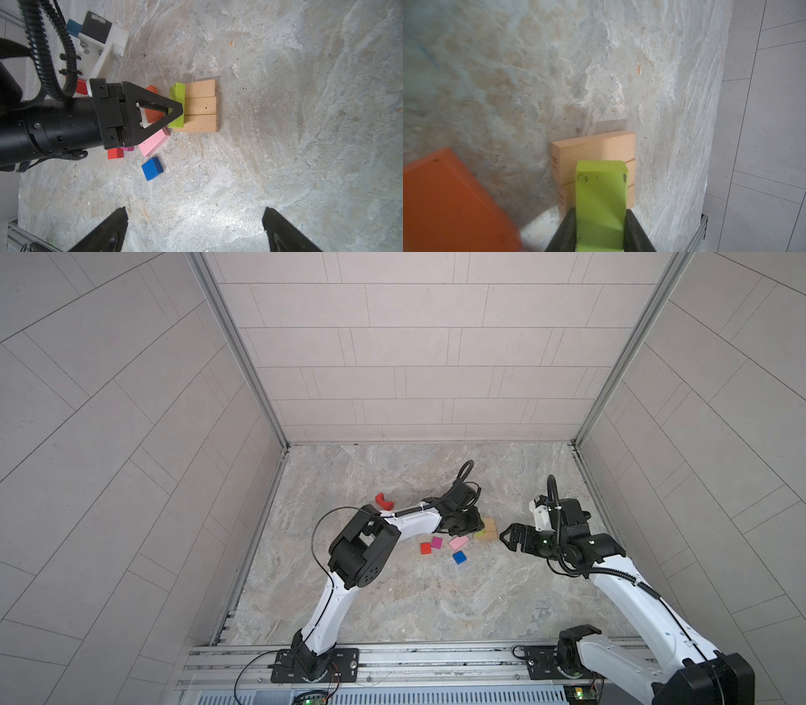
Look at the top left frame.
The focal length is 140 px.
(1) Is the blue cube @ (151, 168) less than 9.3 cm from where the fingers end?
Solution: Nope
